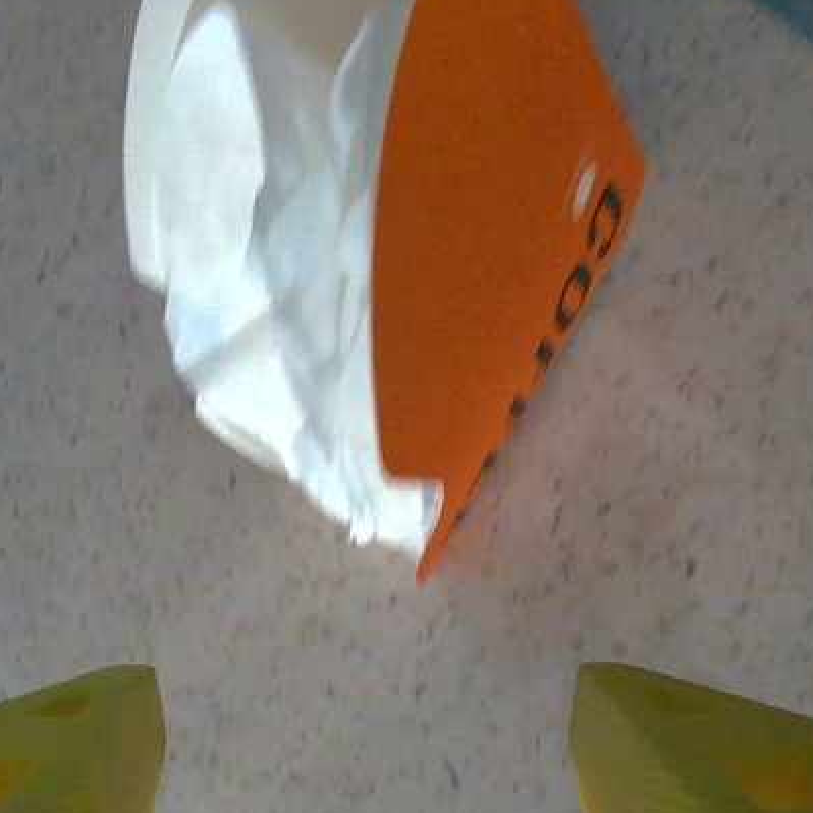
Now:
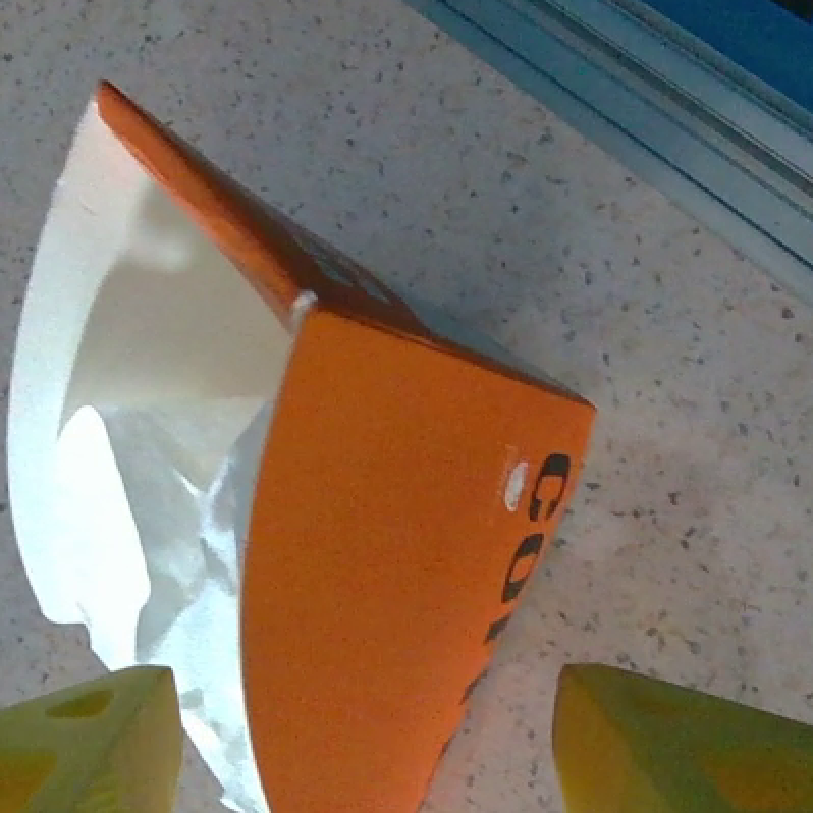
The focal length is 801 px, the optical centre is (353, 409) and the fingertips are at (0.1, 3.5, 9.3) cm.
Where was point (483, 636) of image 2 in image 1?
[535, 353]
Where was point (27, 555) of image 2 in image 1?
[129, 180]
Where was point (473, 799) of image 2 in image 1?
[497, 547]
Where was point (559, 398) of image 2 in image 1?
[624, 131]
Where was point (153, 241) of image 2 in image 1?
out of view
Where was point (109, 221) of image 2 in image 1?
out of view
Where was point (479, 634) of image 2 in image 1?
[532, 348]
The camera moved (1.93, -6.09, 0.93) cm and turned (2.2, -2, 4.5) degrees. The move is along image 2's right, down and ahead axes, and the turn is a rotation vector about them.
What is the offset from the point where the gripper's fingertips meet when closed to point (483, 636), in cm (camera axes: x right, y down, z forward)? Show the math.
Match in image 1: (535, 353)
Lens distortion: small
Without the rotation = (535, 353) rotated by (-2.2, 2, -4.5) degrees = (560, 368)
Parallax in y = 368 − 636 = -268 px
Pixels from centre = 368 − 409 = -41 px
Depth = (focal length × move down − pixels from centre × move ahead) ÷ parallax = (801 × (-6.09) − (-41) × 0.93) ÷ (-268) = (-4878.09 − (-38.13)) ÷ (-268) = -4839.96 ÷ (-268) = 18.1 cm
Right of the camera = (x − centre x) × depth ÷ focal length = (483 − 353) × 18.1 ÷ 801 = 2.9 cm
Down from the camera = (y − centre y) × depth ÷ focal length = (636 − 409) × 18.1 ÷ 801 = 5.1 cm
Offset = (right, down, depth) − fingertips = (2.9, 5.1, 18.1) − (0.1, 3.5, 9.3) = (2.8, 1.6, 8.8) cm
If I closed now, would that point be between the fingertips? no
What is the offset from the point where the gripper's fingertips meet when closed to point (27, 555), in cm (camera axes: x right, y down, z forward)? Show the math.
Match in image 1: (129, 180)
Lens distortion: small
Without the rotation = (129, 180) rotated by (-2.2, 2, -4.5) degrees = (145, 232)
Parallax in y = 232 − 555 = -323 px
Pixels from centre = 232 − 409 = -177 px
Depth = (focal length × move down − pixels from centre × move ahead) ÷ parallax = (801 × (-6.09) − (-177) × 0.93) ÷ (-323) = (-4878.09 − (-164.61)) ÷ (-323) = -4713.48 ÷ (-323) = 14.6 cm
Right of the camera = (x − centre x) × depth ÷ focal length = (27 − 353) × 14.6 ÷ 801 = -5.9 cm
Down from the camera = (y − centre y) × depth ÷ focal length = (555 − 409) × 14.6 ÷ 801 = 2.7 cm
Offset = (right, down, depth) − fingertips = (-5.9, 2.7, 14.6) − (0.1, 3.5, 9.3) = (-6.0, -0.8, 5.3) cm
If I closed now, would that point be between the fingertips? no
